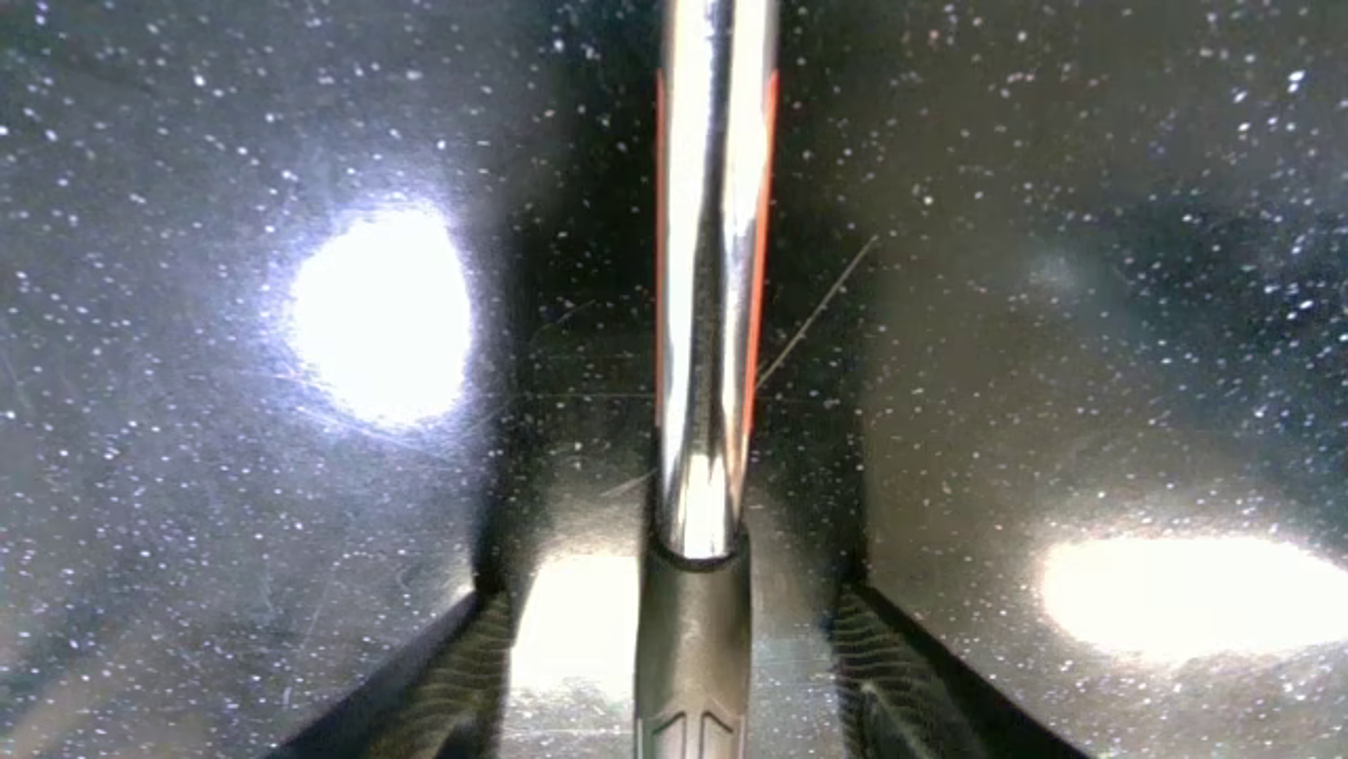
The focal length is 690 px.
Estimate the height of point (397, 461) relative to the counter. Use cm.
It's 0.0 centimeters up.

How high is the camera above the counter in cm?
It's 7.8 centimeters up.

